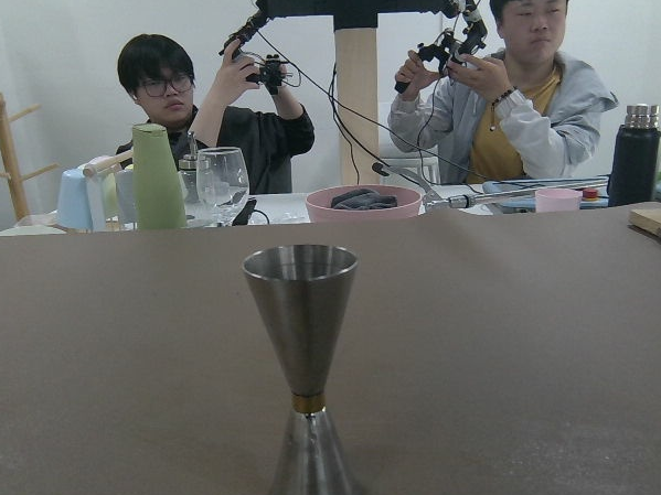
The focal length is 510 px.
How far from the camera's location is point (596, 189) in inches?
41.98

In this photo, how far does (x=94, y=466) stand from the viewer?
0.264 metres

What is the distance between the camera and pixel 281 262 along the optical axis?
0.226 m

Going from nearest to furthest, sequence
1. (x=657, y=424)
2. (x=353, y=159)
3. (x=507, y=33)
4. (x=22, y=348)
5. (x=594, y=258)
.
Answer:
1. (x=657, y=424)
2. (x=22, y=348)
3. (x=594, y=258)
4. (x=353, y=159)
5. (x=507, y=33)

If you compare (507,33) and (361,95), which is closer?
(361,95)

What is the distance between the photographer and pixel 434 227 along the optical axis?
64.7cm

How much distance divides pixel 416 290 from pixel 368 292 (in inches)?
1.74

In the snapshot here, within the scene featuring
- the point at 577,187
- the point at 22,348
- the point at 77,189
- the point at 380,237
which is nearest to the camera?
the point at 22,348

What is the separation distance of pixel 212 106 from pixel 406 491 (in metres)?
1.226

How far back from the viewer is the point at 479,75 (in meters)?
1.240

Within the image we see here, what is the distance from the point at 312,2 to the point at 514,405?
3.545 ft

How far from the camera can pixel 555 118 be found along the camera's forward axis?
1376 millimetres

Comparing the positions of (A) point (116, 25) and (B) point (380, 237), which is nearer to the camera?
(B) point (380, 237)

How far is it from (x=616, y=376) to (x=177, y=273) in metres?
0.401

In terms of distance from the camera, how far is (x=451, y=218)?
2.237 ft

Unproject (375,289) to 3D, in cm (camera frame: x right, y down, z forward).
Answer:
(4.1, 3.8, 47.1)

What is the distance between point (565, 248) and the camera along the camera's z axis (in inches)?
22.01

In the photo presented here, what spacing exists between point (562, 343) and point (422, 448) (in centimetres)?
15.7

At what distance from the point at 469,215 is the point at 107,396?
513 millimetres

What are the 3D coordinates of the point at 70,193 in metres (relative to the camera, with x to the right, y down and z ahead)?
(-0.407, -0.085, 0.799)

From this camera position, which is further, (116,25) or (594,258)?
(116,25)

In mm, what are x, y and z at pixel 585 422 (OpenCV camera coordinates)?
(141, 97, 284)

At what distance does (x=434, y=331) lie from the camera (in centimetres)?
39.1
